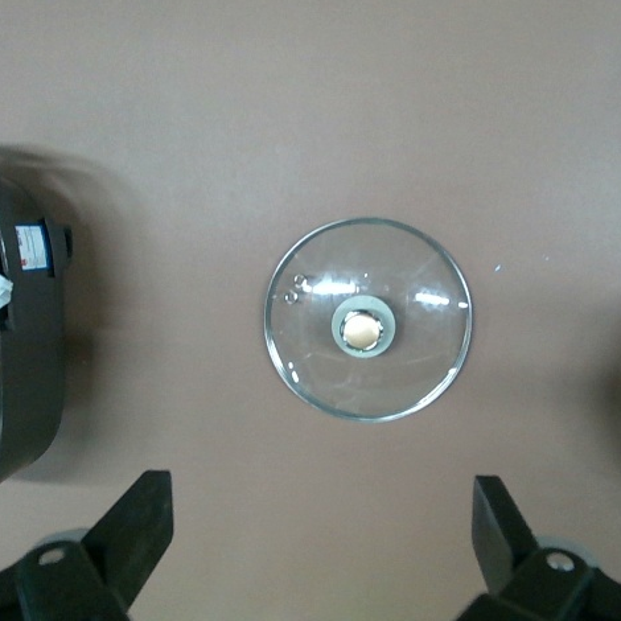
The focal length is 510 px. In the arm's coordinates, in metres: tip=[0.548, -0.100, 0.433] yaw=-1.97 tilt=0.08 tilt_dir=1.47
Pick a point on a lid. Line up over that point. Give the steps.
Lid: pixel (367, 317)
Spot straight below the gripper: (372, 328)
Offset right in the picture ≈ -0.005 m
Offset up in the picture ≈ 0.011 m
Picture right, in the arm's axes = (cos(yaw), sin(yaw)) = (cos(-1.97), sin(-1.97)) = (-0.389, -0.921)
Picture up, in the arm's axes = (-sin(yaw), cos(yaw)) = (0.921, -0.389)
Move = offset right · picture right + offset up · picture up = -0.005 · (-0.389, -0.921) + 0.011 · (0.921, -0.389) = (0.012, 0.000) m
New position = tip + move = (0.548, -0.100) + (0.012, 0.000) = (0.560, -0.100) m
Distance to move = √(0.012² + 0.000²) = 0.012 m
Already lined up (within 0.02 m)? 0.012 < 0.02, so yes
